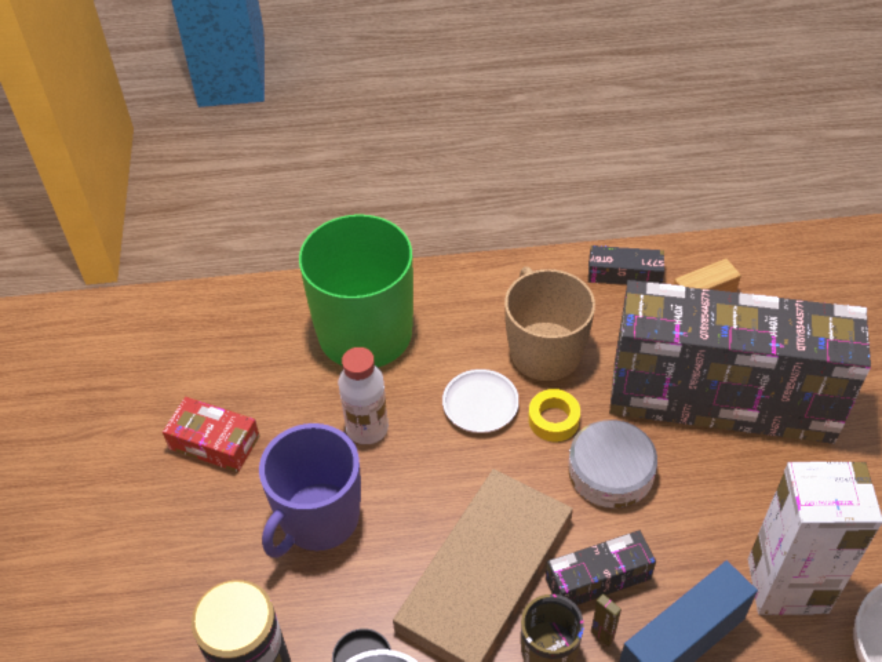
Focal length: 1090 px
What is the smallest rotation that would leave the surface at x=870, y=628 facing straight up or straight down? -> 0 deg.
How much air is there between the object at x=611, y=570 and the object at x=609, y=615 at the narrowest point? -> 0.024 meters.
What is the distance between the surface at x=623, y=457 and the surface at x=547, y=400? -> 0.108 meters.
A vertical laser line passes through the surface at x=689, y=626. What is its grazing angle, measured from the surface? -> 90 deg.
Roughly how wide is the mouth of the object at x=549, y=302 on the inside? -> 0.087 meters.
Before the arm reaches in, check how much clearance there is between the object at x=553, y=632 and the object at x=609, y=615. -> 0.014 meters.
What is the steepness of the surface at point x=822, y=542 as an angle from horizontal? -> 90 deg.
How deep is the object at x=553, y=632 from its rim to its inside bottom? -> 0.050 meters.
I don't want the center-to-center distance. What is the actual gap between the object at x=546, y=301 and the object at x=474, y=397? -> 0.021 meters.
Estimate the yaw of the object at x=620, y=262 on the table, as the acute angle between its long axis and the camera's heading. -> 82 deg.
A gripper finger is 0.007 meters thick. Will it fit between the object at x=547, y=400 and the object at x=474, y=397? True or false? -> True.
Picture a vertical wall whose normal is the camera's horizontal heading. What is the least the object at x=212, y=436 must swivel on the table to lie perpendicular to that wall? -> 67 deg.
